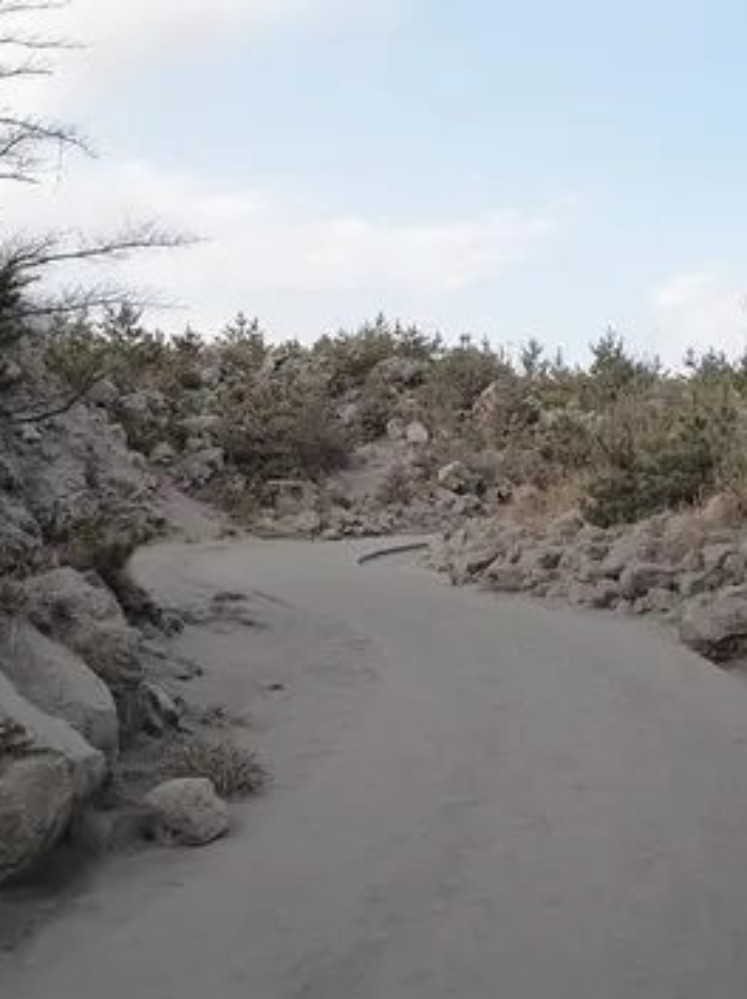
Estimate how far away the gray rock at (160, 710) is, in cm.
635.5
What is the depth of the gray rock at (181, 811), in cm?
512.1
